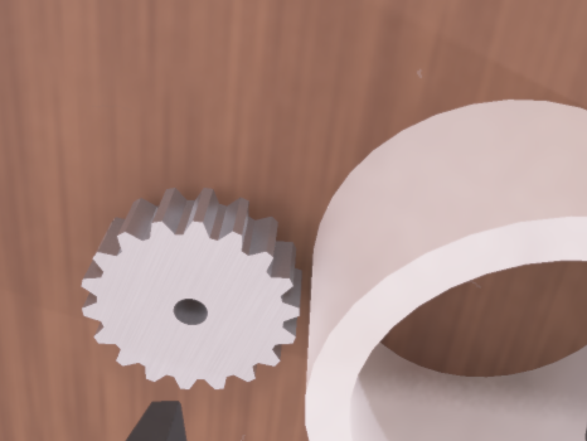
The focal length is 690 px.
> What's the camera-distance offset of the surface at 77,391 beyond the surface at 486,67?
61 mm
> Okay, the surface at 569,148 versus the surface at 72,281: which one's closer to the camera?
the surface at 569,148
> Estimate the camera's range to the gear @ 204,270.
163 mm
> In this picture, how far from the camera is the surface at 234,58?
150 mm
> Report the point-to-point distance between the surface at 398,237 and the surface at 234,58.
55 mm
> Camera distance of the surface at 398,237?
126 mm
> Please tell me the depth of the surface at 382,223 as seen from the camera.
133 mm
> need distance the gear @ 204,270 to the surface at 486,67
78 mm
